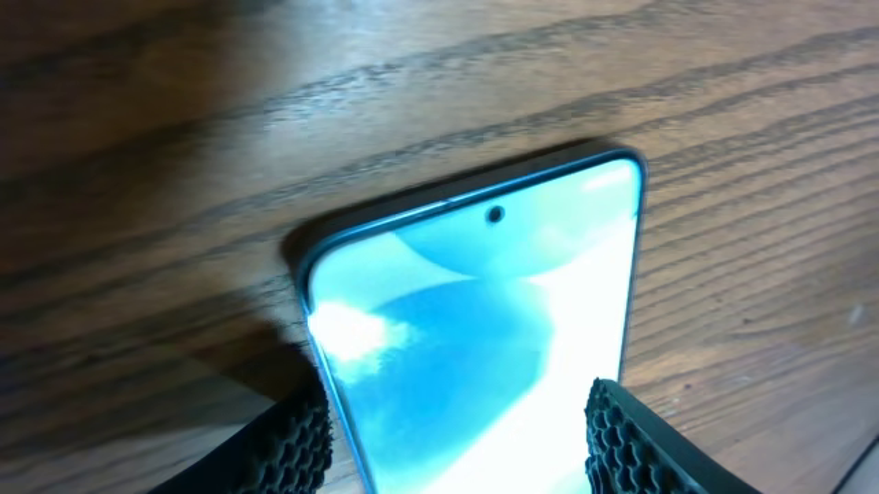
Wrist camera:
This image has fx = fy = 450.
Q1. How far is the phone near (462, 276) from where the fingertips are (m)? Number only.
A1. 0.030

